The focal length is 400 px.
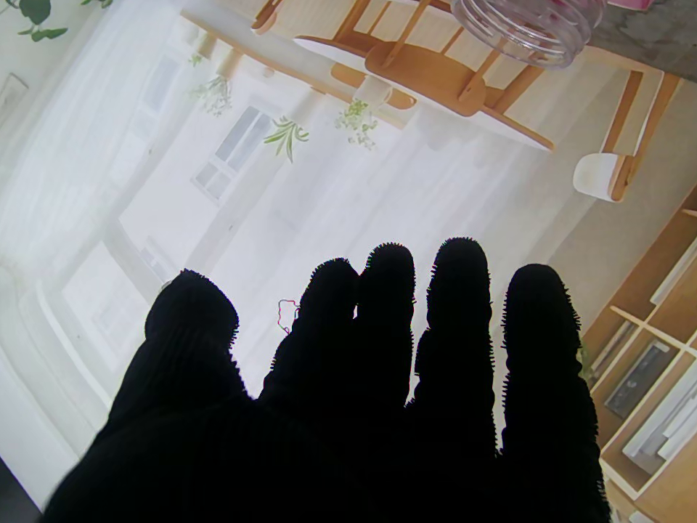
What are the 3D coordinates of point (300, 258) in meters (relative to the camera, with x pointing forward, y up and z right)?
(0.507, 0.003, -0.060)

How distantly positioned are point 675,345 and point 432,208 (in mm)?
259

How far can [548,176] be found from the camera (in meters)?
0.410

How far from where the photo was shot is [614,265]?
36.8cm

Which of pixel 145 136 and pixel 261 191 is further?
pixel 145 136

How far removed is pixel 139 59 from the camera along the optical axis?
0.713 metres

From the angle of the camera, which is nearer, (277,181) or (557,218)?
(557,218)

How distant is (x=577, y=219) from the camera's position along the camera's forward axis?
39.0cm

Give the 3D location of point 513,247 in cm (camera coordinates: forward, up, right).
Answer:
(40.7, 1.5, 17.1)

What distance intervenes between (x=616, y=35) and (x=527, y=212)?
0.185 m

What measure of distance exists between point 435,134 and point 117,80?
1.993ft

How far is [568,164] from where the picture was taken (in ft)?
1.330

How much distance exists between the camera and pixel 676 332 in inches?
13.31

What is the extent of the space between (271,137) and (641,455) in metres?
0.558

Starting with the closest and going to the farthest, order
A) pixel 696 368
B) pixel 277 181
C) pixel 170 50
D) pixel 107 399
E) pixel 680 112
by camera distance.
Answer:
1. pixel 696 368
2. pixel 680 112
3. pixel 277 181
4. pixel 107 399
5. pixel 170 50

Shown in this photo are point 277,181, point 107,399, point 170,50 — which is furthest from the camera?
point 170,50

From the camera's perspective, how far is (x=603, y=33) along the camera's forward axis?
385 mm

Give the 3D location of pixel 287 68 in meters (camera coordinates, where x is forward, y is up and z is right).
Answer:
(0.597, 0.288, -0.090)

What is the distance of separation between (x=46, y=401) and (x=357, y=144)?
67.7 cm

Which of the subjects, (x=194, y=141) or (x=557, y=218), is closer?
(x=557, y=218)

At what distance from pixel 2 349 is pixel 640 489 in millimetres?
998

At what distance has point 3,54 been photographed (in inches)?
33.36

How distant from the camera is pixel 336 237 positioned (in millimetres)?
492
